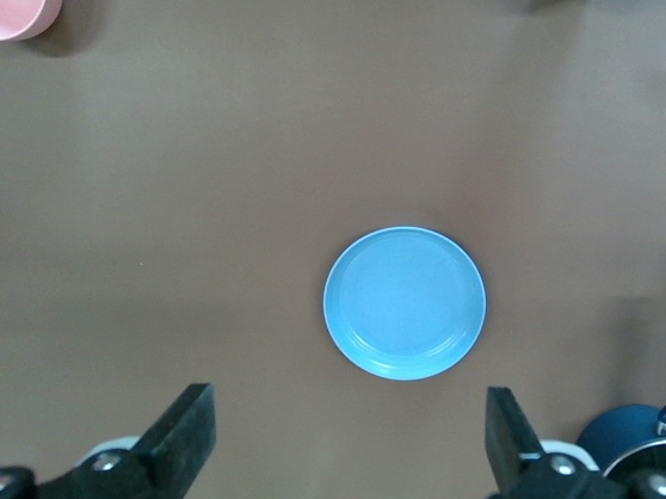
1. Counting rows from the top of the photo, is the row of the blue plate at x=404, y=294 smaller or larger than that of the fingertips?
smaller
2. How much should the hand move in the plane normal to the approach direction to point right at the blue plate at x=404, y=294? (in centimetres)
4 cm to the right; 7 cm down
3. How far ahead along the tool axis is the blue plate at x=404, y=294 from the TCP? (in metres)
0.41 m
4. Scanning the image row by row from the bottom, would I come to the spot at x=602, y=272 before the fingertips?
no
